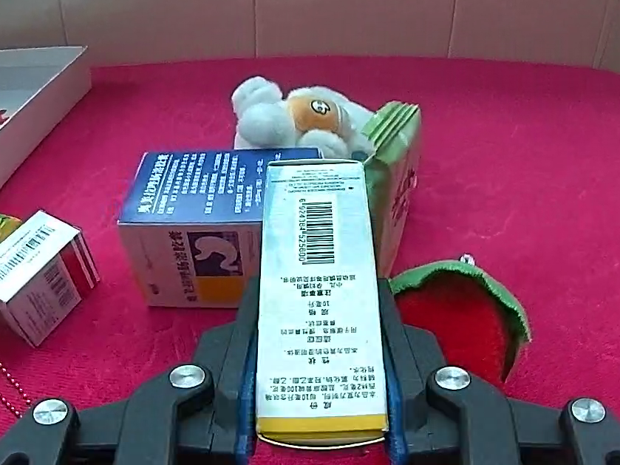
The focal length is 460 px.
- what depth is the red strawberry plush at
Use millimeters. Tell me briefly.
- 134 mm from the camera.
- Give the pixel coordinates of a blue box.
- (201, 224)
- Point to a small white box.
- (35, 276)
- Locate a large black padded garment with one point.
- I can't see the large black padded garment here.
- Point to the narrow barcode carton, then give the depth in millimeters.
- (319, 298), 92 mm
